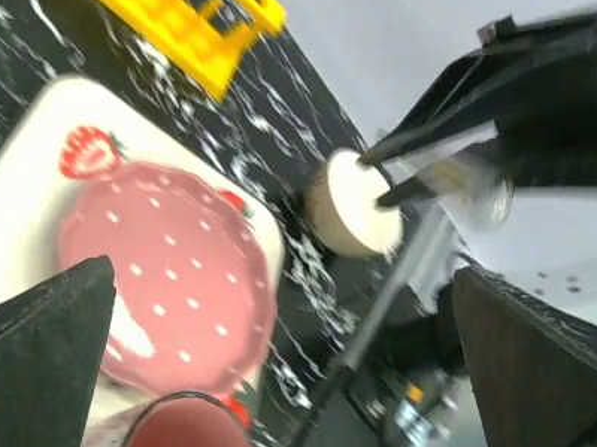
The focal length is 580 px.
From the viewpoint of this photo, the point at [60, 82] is 46 cm away.
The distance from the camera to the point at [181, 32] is 59 cm.
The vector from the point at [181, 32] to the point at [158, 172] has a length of 19 cm.
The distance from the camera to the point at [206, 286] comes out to 49 cm.
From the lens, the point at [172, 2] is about 60 cm away.
